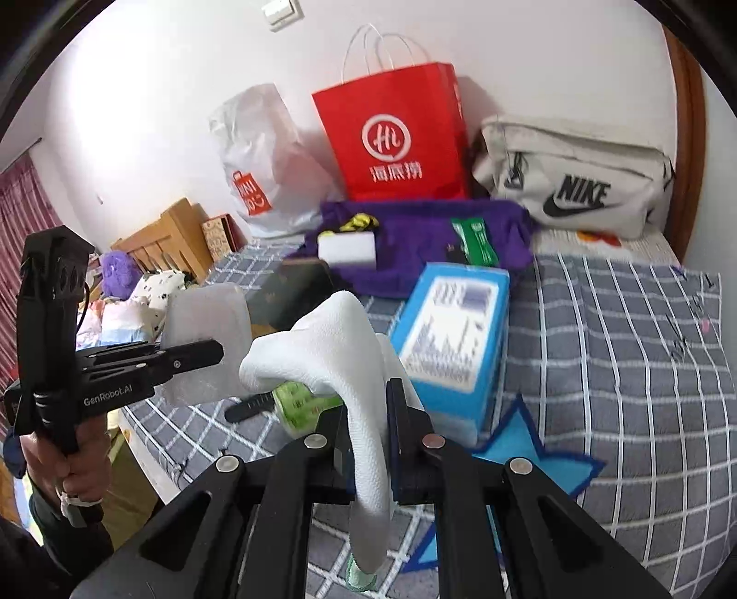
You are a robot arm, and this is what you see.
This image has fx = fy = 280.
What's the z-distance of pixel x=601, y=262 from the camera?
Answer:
Estimated at 301 millimetres.
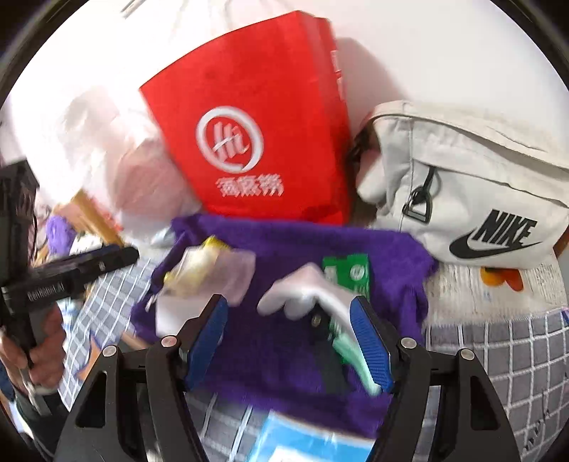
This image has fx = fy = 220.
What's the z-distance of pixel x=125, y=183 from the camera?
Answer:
Estimated at 257 millimetres.
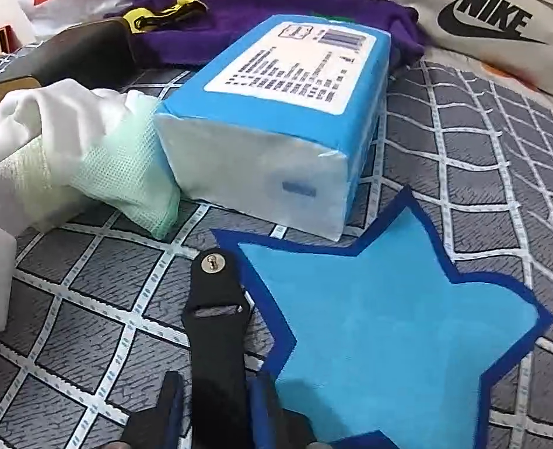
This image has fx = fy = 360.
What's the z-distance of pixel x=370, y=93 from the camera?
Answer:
Estimated at 164 millimetres.
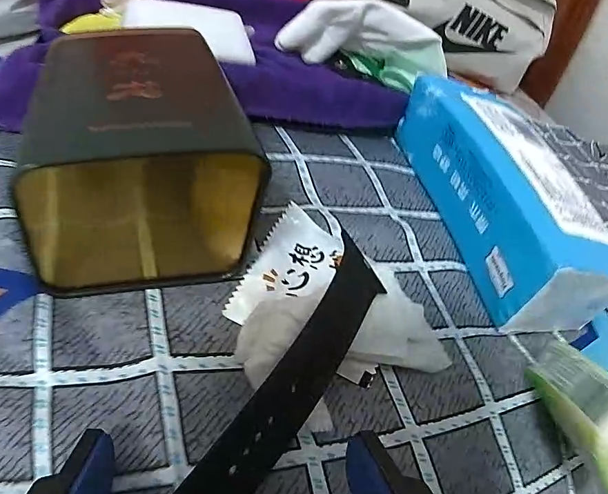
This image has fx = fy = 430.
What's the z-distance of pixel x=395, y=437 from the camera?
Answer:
Estimated at 140 millimetres.
